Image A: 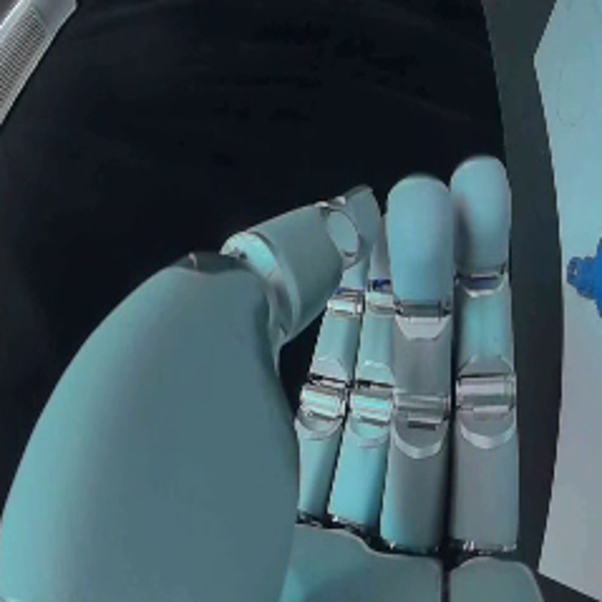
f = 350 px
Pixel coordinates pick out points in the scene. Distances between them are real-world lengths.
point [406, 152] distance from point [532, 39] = 0.44 m
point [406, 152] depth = 0.74 m
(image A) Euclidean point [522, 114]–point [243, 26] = 0.90 m
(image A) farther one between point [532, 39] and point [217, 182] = point [217, 182]
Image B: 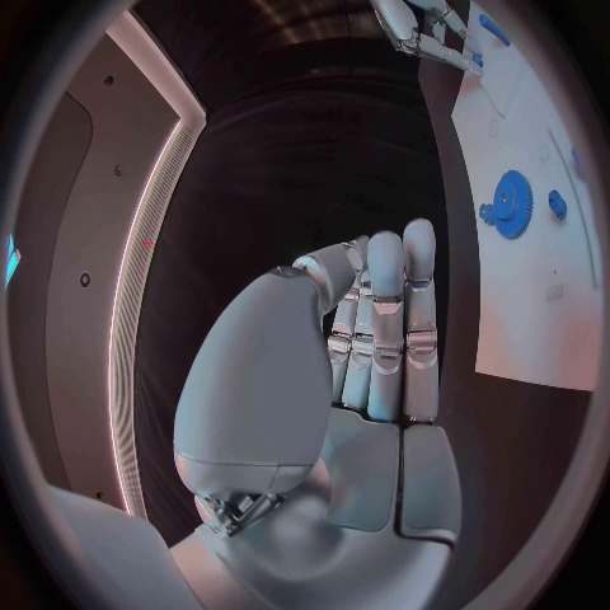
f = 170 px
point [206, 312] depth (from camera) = 0.75 m
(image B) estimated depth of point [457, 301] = 0.23 m
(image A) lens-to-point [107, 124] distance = 0.87 m
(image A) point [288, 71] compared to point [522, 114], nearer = point [522, 114]
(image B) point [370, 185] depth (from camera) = 0.62 m
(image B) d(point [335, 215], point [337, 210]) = 0.02 m
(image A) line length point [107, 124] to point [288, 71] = 0.55 m
